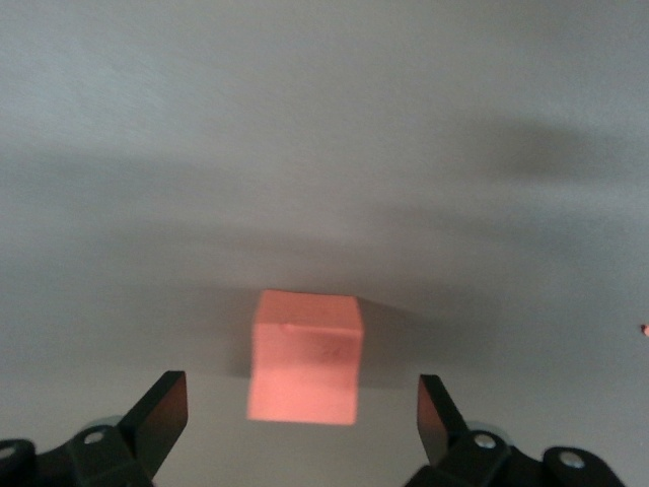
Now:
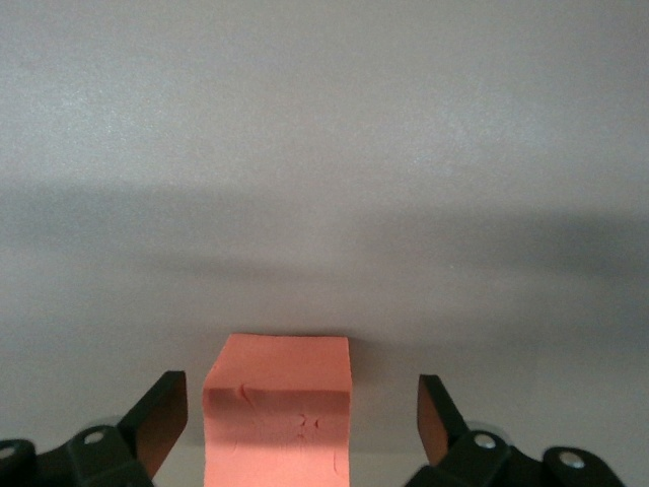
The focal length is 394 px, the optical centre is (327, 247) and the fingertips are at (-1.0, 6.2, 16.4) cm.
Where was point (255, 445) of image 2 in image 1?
[287, 368]
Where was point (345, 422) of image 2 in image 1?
[357, 356]
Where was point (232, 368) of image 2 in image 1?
[269, 314]
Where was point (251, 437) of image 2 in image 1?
[285, 362]
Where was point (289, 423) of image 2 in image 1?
[314, 352]
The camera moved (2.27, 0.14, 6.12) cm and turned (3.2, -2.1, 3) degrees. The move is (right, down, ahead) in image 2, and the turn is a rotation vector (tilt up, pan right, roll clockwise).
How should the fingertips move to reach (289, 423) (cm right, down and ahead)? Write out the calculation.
Same point in image 1: (314, 352)
Lens distortion: small
Corrected for the turn = (314, 352) rotated by (-3.2, 2.1, -3) degrees = (335, 376)
Parallax in y = 376 − 423 = -47 px
Pixels from centre = 376 − 247 = 129 px
Depth = (focal length × move down − pixels from centre × move ahead) ÷ parallax = (394 × 0.14 − 129 × 6.12) ÷ (-47) = (55.16 − 789.48) ÷ (-47) = -734.32 ÷ (-47) = 15.6 cm
Right of the camera = (x − centre x) × depth ÷ focal length = (289 − 327) × 15.6 ÷ 394 = -1.5 cm
Down from the camera = (y − centre y) × depth ÷ focal length = (423 − 247) × 15.6 ÷ 394 = 7.0 cm
From the fingertips = (right, down, depth) − fingertips = (-1.5, 7.0, 15.6) − (-1.0, 6.2, 16.4) = (-0.5, 0.8, -0.8) cm
Between the fingers? yes
